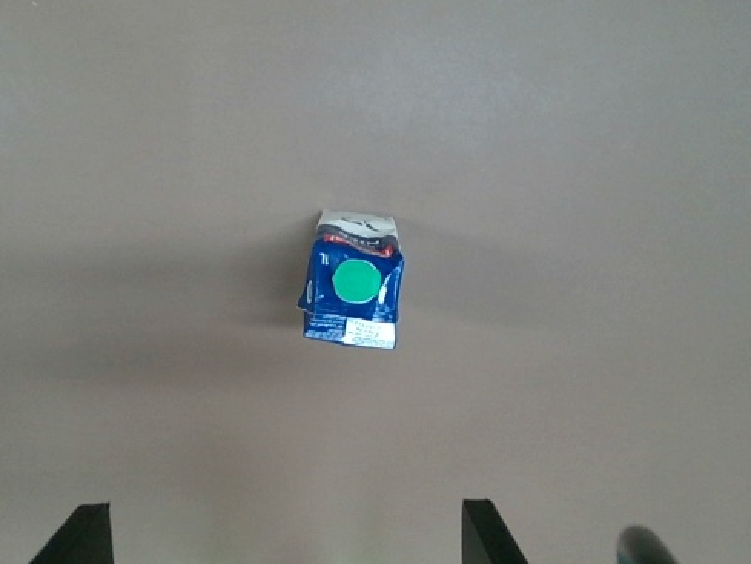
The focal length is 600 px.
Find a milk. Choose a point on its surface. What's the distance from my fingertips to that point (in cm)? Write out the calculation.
Where the fingertips would meet: pixel (287, 510), depth ≈ 16.4 cm
Milk: pixel (352, 285), depth ≈ 43.6 cm
Forward = object depth - fingertip depth = 43.6 - 16.4 = 27.2 cm
Right of the fingertips ≈ 3.0 cm
Down from the fingertips ≈ -6.7 cm
Total distance = sqrt(forward^2 + right^2 + down^2) = sqrt(27.2^2 + 3.0^2 + (-6.7)^2) = 28.2 cm
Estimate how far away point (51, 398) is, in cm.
67.8
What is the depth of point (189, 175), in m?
0.620
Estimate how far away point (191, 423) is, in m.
0.683
